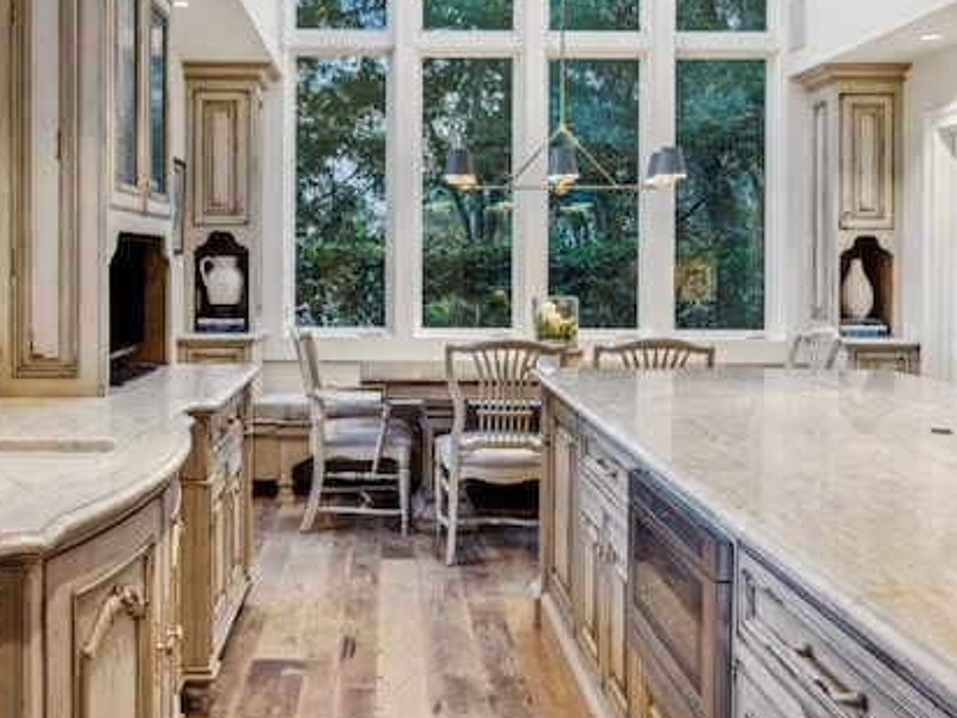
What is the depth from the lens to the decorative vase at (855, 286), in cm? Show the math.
Edge pixels: (858, 257), (857, 322)
Physical size parallel to the image plane ≈ 40.7 cm
Size in the image = √((858 − 857)² + (322 − 257)²) = 65 px
Focal length ≈ 930 px
Distance from the camera = focal length × physical size / size in the image = 930 × 40.7 / 65 = 582.3 cm
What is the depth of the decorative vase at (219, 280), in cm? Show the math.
Edge pixels: (222, 255), (222, 306)
Physical size parallel to the image plane ≈ 31.6 cm
Size in the image = 306 − 255 = 51 px
Distance from the camera = focal length × physical size / size in the image = 930 × 31.6 / 51 = 576.2 cm
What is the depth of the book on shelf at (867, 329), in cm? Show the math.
Edge pixels: (839, 329), (888, 328)
Physical size parallel to the image plane ≈ 30.5 cm
Size in the image = √((888 − 839)² + (329 − 328)²) = 49 px
Distance from the camera = focal length × physical size / size in the image = 930 × 30.5 / 49 = 578.9 cm
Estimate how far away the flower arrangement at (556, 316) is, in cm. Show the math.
Edge pixels: (557, 295), (557, 341)
Physical size parallel to the image plane ≈ 26.2 cm
Size in the image = 341 − 295 = 46 px
Distance from the camera = focal length × physical size / size in the image = 930 × 26.2 / 46 = 529.7 cm
